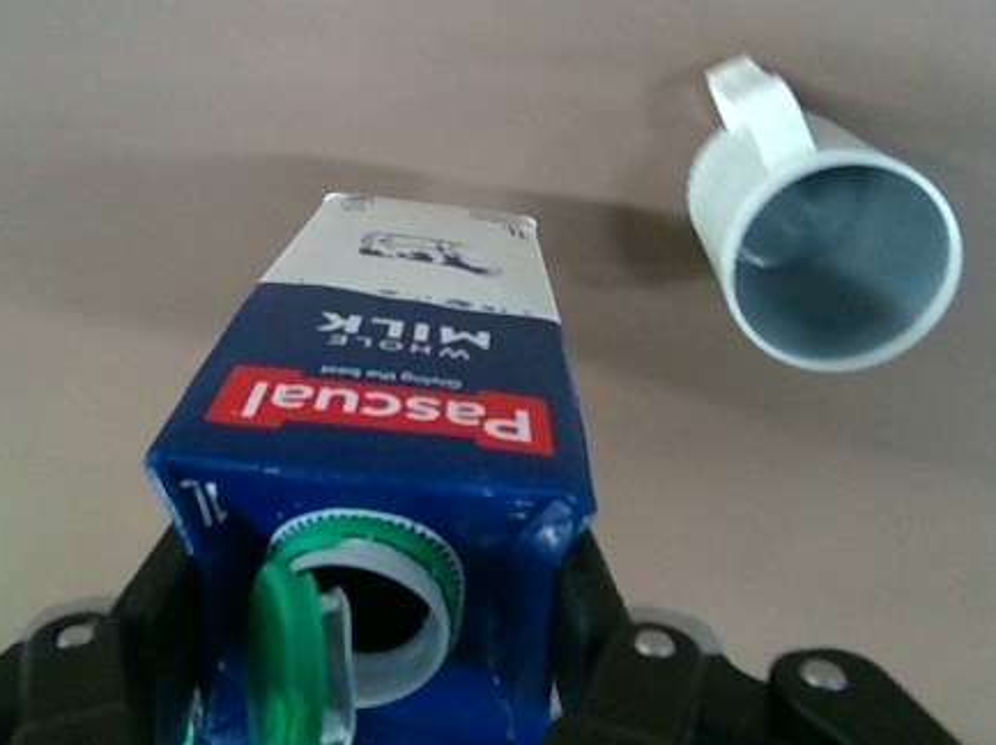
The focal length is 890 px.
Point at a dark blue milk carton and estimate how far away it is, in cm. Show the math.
Pixel: (369, 467)
Edges: (162, 493), (592, 493)
Size in the image = 592 − 162 = 430 px
True size ≈ 6.6 cm
Depth = focal length × true size ÷ size in the image = 890 × 6.6 ÷ 430 = 13.7 cm
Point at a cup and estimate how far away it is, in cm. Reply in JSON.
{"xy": [833, 244], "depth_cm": 40.1}
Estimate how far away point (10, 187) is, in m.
0.442
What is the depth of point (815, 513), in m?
0.464
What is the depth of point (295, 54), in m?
0.405
